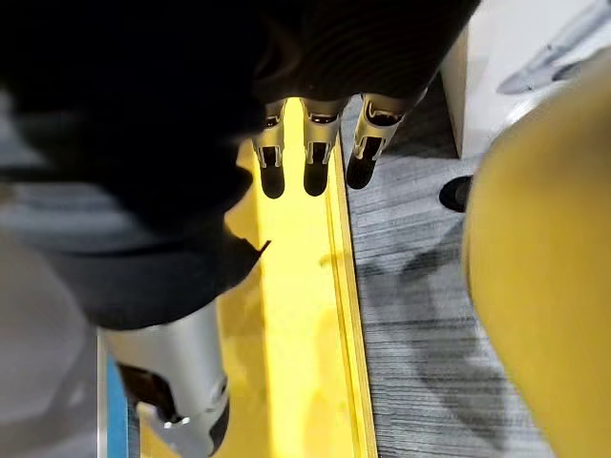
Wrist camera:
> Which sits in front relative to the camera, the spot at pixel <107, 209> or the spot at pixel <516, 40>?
The spot at pixel <107, 209>.
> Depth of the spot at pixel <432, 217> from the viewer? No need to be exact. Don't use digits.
Fifty-two centimetres.
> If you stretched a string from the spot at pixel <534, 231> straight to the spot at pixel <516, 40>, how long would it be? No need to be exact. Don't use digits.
Twenty-nine centimetres.
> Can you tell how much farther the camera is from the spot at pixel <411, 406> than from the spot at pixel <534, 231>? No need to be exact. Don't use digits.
Forty-three centimetres.
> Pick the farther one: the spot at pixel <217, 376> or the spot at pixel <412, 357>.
The spot at pixel <412, 357>.
